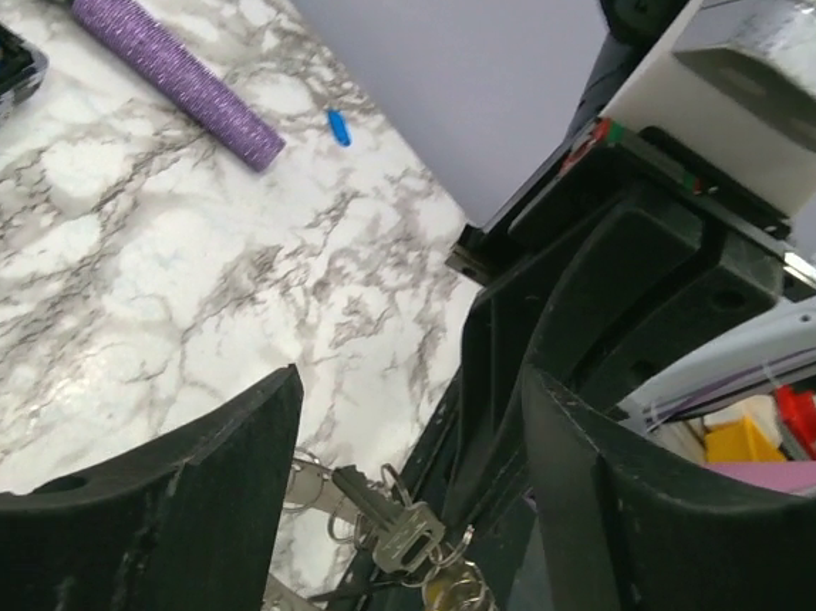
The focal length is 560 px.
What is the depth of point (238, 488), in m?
0.103
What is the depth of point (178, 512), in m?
0.079
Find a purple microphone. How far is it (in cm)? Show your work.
Pixel: (97, 0)
Edge pixels: (138, 70), (169, 32)
Apparent size = √((169 - 138)² + (70 - 32)²) = 49 px
Physical size ≈ 3.9 cm
Depth = focal length · physical size / apparent size = 560 · 3.9 / 49 = 44.6 cm
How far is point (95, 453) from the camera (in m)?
0.318
